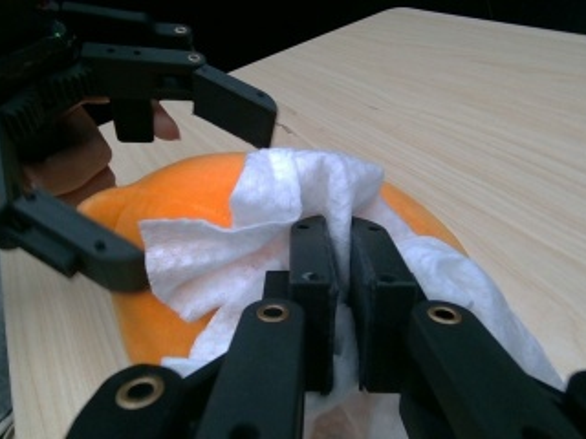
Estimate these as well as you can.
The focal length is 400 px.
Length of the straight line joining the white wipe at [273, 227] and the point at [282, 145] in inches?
around 10.4 inches

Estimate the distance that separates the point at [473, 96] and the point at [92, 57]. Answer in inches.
around 13.0 inches

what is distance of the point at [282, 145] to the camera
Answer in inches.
around 14.2 inches

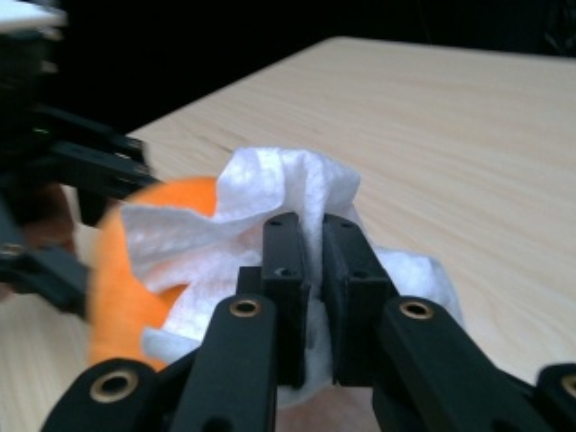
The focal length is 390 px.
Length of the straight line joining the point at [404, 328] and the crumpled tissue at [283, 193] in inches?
around 2.2 inches

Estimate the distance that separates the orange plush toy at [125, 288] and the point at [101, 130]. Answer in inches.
around 4.9 inches

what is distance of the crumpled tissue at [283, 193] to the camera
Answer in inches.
around 4.3 inches

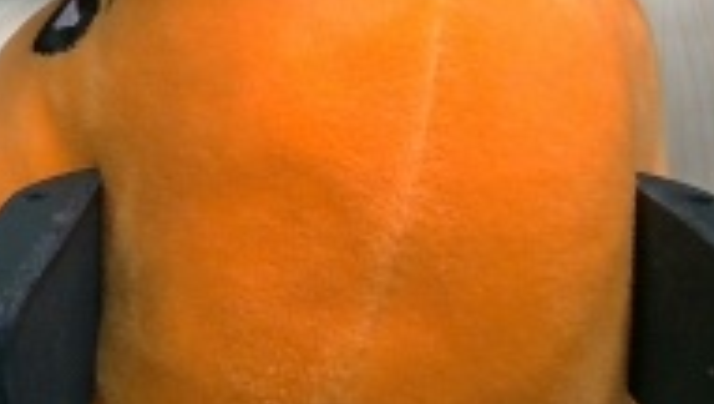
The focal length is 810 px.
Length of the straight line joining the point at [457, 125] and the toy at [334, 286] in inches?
around 0.8 inches

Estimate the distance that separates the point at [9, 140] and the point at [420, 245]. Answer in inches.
around 2.0 inches

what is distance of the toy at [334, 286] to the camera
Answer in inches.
around 3.1 inches

